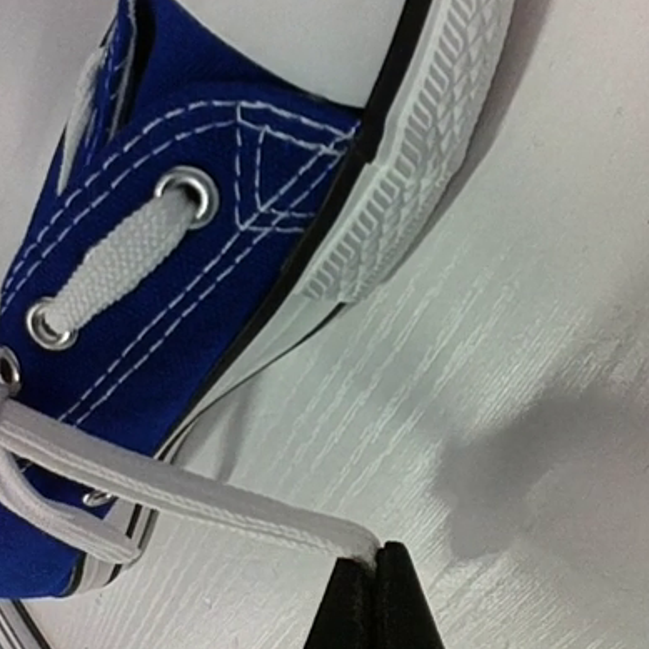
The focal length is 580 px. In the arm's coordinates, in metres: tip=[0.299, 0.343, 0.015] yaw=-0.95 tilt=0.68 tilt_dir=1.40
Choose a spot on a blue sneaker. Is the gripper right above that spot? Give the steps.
Blue sneaker: at (282, 89)
Where the gripper would land: (434, 522)
Error right in the picture: about -0.003 m
Error up in the picture: about 0.077 m
Picture right, in the arm's axes = (cos(yaw), sin(yaw)) = (cos(-0.95), sin(-0.95)) = (0.582, -0.813)
Picture up, in the arm's axes = (-sin(yaw), cos(yaw)) = (0.813, 0.582)
Move = error right * picture right + error up * picture up = -0.003 * (0.582, -0.813) + 0.077 * (0.813, 0.582) = (0.061, 0.047) m
Target = tip + move = (0.299, 0.343) + (0.061, 0.047) = (0.360, 0.390) m
Distance to move = sqrt(0.061^2 + 0.047^2) = 0.077 m
Lined up (within 0.02 m)? 0.077 >= 0.02, so no
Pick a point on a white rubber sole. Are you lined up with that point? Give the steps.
White rubber sole: at (434, 112)
Where the gripper would land: (434, 522)
Error right in the picture: about 0.012 m
Error up in the picture: about 0.075 m
Picture right, in the arm's axes = (cos(yaw), sin(yaw)) = (cos(-0.95), sin(-0.95)) = (0.582, -0.813)
Picture up, in the arm's axes = (-sin(yaw), cos(yaw)) = (0.813, 0.582)
Move = error right * picture right + error up * picture up = 0.012 * (0.582, -0.813) + 0.075 * (0.813, 0.582) = (0.068, 0.034) m
Target = tip + move = (0.299, 0.343) + (0.068, 0.034) = (0.367, 0.377) m
Distance to move = sqrt(0.068^2 + 0.034^2) = 0.076 m
Lined up (within 0.02 m)? 0.076 >= 0.02, so no
